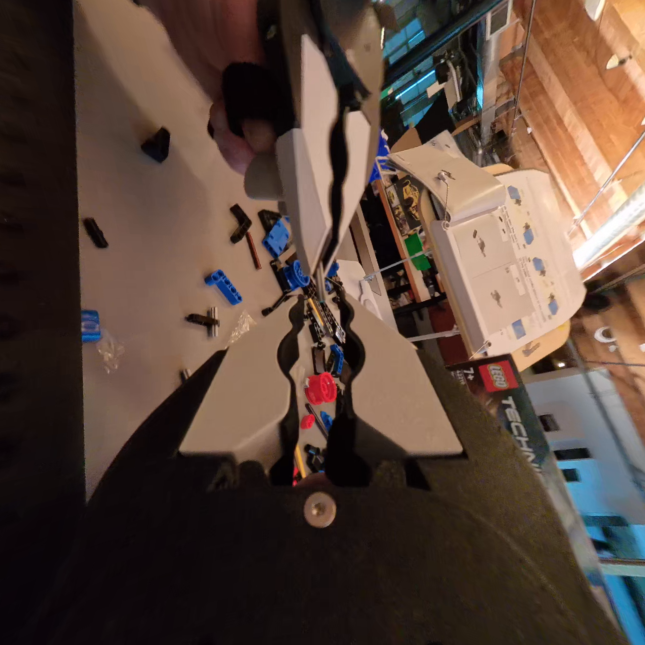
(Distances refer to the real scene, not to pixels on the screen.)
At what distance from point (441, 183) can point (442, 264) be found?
12.6cm

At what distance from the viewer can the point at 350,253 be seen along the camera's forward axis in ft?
1.879

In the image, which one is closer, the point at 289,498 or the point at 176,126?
the point at 289,498

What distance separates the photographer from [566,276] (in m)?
0.528

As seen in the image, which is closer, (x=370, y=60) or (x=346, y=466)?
(x=370, y=60)

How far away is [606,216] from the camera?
407.8 centimetres

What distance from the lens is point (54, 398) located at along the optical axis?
0.342 ft

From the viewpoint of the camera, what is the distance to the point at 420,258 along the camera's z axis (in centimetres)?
205.5

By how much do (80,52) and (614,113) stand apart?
5.694 m

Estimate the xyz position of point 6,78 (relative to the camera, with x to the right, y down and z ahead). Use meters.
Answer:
(-0.141, -0.109, 0.120)

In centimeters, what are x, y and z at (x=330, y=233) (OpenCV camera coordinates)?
(0.4, -4.6, 14.1)

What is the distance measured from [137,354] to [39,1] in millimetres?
196

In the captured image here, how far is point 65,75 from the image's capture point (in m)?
0.146

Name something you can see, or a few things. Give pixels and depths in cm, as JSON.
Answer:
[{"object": "pin", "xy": [318, 279], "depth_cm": 14.5}, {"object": "stand", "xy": [543, 351], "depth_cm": 47.3}]

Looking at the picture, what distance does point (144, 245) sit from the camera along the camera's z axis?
175 mm

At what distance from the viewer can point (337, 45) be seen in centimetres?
13.2

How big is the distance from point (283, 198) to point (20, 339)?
0.124 meters

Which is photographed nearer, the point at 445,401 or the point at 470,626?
the point at 470,626
